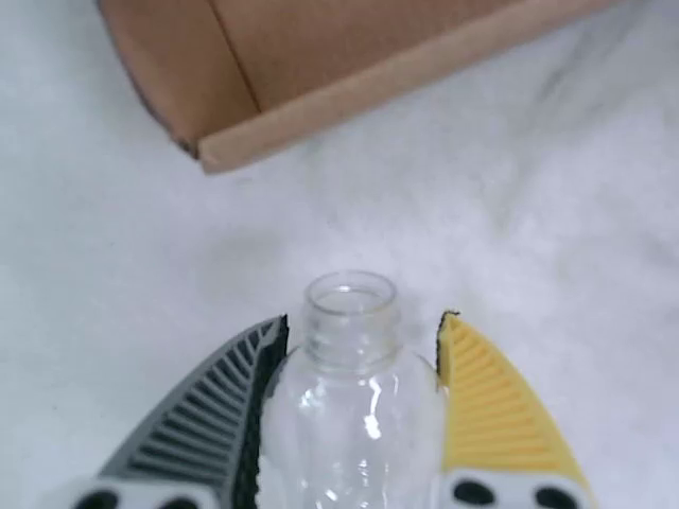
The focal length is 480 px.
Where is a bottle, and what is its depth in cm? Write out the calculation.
Position in the image: (354, 407)
Edges: (268, 387), (445, 397)
Span in the image = sqrt((445 - 268)^2 + (397 - 387)^2) = 177 px
Actual span: about 3.8 cm
Distance = focal length * actual span / span in the image = 480 * 3.8 / 177 = 10.3 cm
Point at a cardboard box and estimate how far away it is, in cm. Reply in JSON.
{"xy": [241, 79], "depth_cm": 11.7}
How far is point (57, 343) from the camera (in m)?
0.144
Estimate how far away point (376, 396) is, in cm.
9.8
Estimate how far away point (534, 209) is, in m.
0.126
